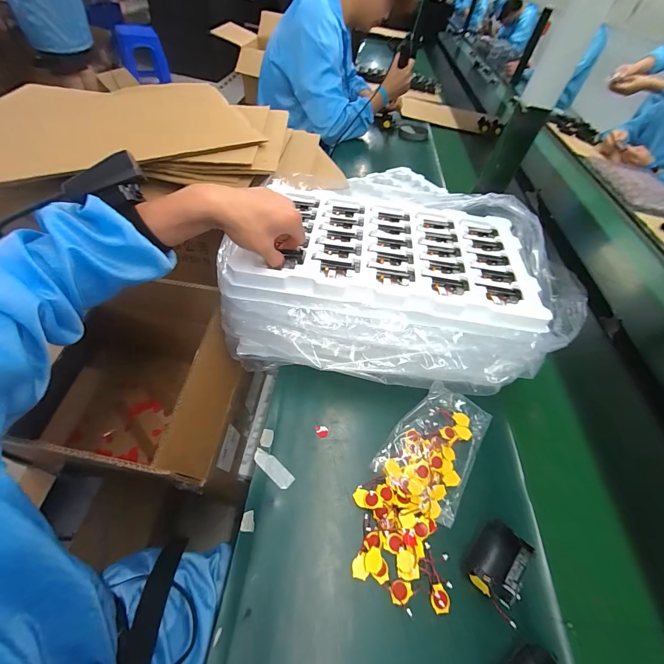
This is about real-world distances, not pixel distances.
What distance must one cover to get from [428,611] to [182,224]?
48.8 centimetres

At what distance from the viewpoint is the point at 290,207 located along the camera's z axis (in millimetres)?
377

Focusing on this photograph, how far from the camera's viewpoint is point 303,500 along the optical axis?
0.392 m

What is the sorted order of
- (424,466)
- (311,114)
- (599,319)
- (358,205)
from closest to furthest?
(424,466)
(358,205)
(599,319)
(311,114)

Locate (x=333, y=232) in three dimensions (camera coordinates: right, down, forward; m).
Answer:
(0.003, -0.154, 0.493)

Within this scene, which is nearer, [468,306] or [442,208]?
[468,306]

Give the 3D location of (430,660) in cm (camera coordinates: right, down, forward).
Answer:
(9.8, 32.5, 31.7)

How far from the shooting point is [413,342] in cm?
42.1

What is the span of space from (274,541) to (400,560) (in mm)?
144

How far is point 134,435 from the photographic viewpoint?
751mm

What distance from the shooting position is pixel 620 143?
1299 millimetres

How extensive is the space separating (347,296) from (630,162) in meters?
1.625

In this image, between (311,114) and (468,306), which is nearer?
(468,306)

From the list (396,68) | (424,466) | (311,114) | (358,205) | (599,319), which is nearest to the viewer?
(424,466)

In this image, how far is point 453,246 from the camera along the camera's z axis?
0.493 metres

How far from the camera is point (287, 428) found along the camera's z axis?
450 millimetres

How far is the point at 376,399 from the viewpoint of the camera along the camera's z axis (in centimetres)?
47.7

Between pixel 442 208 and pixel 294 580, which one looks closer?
pixel 294 580

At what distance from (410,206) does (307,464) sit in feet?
1.465

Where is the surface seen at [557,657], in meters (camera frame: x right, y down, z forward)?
(0.214, 0.308, 0.301)

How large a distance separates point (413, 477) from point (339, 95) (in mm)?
1118

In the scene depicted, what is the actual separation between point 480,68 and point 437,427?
8.507 ft

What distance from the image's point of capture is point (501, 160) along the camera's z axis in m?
0.556
